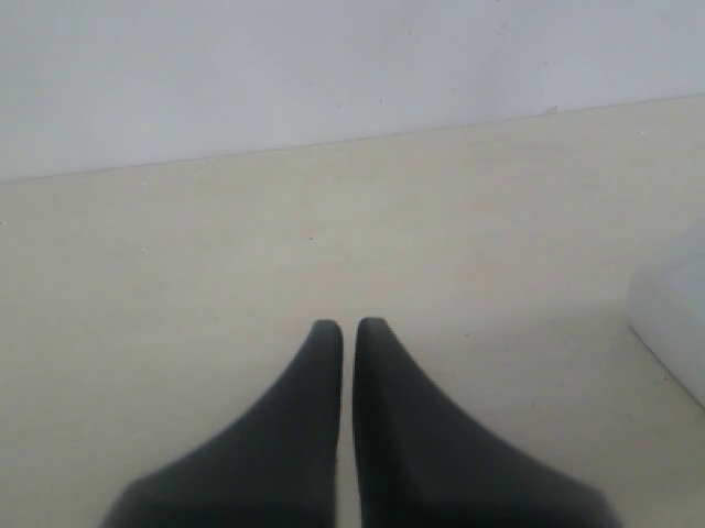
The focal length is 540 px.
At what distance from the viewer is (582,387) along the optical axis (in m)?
0.337

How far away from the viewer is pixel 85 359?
0.389m

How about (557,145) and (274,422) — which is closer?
(274,422)

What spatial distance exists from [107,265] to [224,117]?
0.801 ft

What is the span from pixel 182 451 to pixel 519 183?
405mm

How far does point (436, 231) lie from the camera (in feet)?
1.616

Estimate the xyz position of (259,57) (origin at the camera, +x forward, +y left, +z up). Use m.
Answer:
(0.615, 0.103, 0.206)

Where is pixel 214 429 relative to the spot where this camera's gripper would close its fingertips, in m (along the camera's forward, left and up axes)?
(0.210, 0.084, -0.083)

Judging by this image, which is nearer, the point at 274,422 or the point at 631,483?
the point at 274,422

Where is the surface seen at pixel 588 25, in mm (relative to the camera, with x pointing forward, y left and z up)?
(644, -280, 252)

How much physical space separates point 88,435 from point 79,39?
43.4 cm

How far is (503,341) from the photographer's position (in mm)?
373

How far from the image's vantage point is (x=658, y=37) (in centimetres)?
66.3

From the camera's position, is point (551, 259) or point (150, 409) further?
point (551, 259)

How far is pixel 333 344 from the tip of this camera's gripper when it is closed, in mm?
21

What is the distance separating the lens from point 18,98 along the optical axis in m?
0.608

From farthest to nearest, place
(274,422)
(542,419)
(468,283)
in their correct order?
1. (468,283)
2. (542,419)
3. (274,422)

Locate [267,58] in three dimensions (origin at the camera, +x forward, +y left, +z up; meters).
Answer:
(0.617, 0.095, 0.205)

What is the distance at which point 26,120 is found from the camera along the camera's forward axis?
622 mm

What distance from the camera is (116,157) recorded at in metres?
0.661

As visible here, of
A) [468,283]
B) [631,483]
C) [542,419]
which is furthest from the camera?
[468,283]

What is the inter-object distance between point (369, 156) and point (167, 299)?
11.78 inches

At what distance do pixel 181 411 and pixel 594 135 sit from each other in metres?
0.541

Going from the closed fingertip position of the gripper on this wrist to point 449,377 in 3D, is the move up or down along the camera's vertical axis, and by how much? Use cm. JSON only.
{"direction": "down", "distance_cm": 5.7}

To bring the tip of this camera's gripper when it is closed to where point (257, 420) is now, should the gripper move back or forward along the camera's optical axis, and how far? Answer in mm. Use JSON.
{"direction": "back", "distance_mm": 45}

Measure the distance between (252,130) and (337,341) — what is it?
1.943 ft

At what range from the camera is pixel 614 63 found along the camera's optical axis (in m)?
0.675
